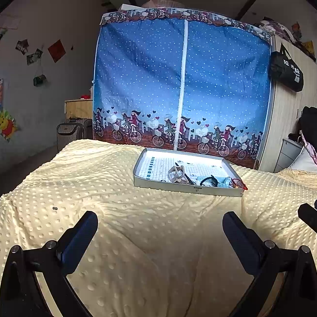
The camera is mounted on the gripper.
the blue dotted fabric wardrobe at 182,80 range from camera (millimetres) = 1025
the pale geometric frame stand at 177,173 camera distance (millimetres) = 430
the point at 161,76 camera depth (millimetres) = 1042
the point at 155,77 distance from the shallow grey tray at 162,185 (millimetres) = 960
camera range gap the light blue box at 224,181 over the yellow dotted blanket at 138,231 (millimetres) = 219
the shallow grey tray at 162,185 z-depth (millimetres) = 415
